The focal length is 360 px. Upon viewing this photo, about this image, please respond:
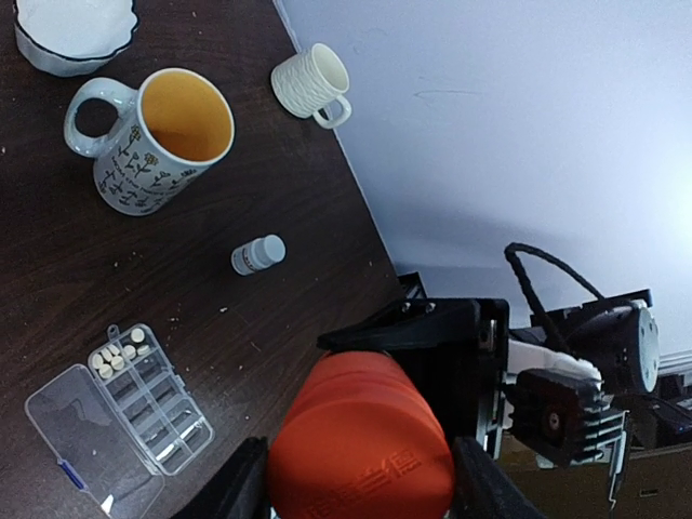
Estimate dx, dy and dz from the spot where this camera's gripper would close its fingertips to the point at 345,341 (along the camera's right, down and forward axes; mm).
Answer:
(-6, -20, 72)

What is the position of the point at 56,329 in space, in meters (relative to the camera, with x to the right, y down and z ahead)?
(-0.240, 0.047, 0.222)

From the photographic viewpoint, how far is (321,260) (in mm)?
517

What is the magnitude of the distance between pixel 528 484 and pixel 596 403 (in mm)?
2920

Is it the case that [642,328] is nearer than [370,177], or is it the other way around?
[642,328]

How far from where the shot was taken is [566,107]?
1.604 feet

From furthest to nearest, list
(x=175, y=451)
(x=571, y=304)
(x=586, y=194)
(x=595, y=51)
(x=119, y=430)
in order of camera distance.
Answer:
(x=571, y=304) > (x=586, y=194) > (x=595, y=51) > (x=175, y=451) > (x=119, y=430)

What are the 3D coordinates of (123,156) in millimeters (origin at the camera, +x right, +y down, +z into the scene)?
(-174, -86, 227)

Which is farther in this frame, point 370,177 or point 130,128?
point 370,177

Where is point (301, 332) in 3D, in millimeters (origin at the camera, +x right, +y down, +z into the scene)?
(-70, 79, 454)

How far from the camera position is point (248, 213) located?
42.3 cm

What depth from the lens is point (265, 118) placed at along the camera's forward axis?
0.48 m

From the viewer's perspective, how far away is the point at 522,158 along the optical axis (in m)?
0.56

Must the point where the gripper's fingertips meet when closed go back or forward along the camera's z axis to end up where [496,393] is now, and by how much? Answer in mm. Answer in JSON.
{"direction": "forward", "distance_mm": 90}

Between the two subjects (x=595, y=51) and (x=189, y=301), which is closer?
(x=189, y=301)

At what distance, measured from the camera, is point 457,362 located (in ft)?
0.63

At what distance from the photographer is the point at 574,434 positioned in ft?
0.37

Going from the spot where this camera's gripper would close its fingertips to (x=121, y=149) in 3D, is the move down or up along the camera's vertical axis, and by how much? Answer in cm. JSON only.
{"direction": "up", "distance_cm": 14.3}

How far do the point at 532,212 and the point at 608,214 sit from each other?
0.14m

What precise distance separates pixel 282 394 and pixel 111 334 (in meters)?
0.21

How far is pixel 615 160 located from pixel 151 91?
2.120ft

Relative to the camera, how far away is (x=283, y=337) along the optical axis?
0.43m

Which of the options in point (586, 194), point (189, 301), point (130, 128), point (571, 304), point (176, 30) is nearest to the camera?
point (130, 128)

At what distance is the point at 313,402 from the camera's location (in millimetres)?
89

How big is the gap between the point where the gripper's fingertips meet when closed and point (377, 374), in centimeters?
2.8

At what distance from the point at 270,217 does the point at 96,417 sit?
0.31m

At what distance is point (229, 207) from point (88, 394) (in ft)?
0.84
